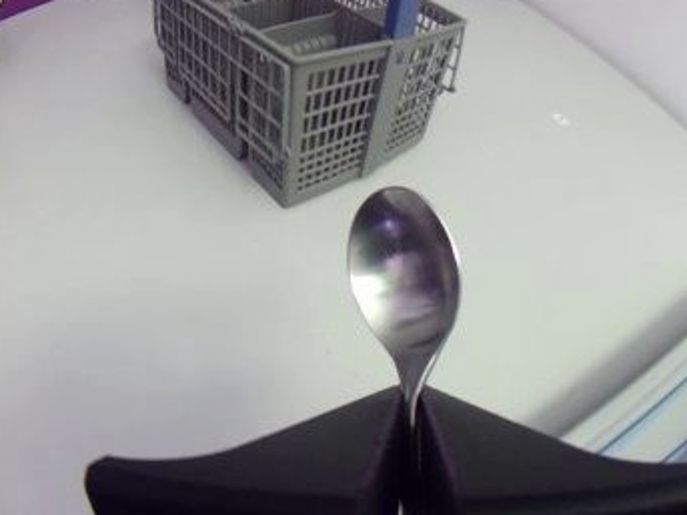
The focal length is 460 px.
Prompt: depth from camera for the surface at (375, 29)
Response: 26 cm

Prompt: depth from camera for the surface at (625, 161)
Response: 42 cm

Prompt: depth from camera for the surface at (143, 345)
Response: 24 cm

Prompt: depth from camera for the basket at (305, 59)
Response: 22 cm

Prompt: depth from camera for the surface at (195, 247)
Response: 29 cm

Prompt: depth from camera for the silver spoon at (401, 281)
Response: 11 cm

